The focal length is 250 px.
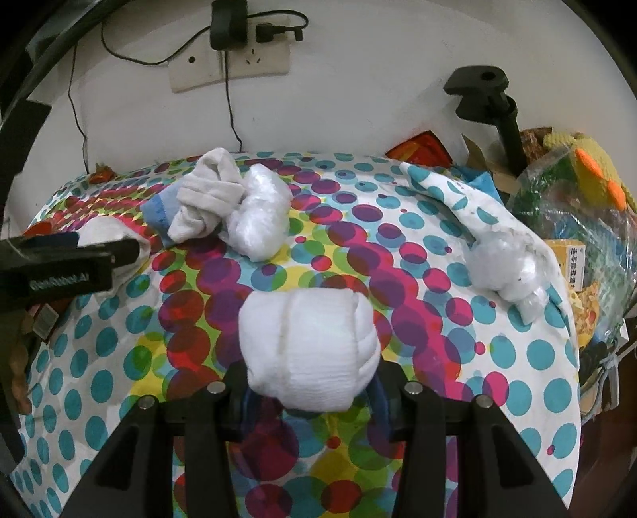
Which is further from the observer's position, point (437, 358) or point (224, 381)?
point (437, 358)

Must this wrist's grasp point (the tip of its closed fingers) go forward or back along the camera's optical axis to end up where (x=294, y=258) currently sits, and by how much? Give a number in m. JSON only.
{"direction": "forward", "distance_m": 0.047}

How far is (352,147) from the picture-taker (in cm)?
29.6

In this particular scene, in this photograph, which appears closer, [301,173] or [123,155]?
[301,173]

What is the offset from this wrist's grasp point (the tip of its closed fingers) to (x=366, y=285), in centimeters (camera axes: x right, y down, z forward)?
(3.3, -3.0, 3.0)

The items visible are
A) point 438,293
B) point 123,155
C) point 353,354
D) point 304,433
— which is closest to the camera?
point 353,354

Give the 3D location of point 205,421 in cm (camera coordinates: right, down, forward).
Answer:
(-3.2, 4.4, 5.9)

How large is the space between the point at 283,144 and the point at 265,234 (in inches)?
8.31

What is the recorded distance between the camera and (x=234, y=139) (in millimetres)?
298

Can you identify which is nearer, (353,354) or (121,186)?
(353,354)

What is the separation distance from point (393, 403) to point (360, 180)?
23.6cm

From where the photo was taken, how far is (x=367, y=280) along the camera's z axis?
16.2 cm

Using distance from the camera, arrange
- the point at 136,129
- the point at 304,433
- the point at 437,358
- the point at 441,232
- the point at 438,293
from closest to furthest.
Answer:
1. the point at 304,433
2. the point at 437,358
3. the point at 438,293
4. the point at 441,232
5. the point at 136,129

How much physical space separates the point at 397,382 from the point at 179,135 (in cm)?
40.5

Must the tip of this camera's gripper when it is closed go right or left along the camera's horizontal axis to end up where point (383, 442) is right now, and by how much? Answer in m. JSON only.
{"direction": "right", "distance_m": 0.033}

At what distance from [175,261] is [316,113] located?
24.5cm

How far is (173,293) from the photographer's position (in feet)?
0.510

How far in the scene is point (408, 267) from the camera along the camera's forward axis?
0.169 meters

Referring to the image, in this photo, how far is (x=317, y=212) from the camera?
0.694 ft

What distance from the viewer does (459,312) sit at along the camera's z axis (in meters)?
0.143

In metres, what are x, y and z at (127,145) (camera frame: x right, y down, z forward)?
(-0.330, -0.230, 0.290)

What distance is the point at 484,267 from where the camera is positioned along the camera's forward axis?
5.48 inches

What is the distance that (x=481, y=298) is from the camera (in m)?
0.149

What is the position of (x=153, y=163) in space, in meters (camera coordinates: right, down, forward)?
(-0.278, -0.194, 0.324)

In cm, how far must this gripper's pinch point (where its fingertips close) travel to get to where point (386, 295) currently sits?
5.7

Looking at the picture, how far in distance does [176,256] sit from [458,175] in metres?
0.329

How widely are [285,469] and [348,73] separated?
363 mm
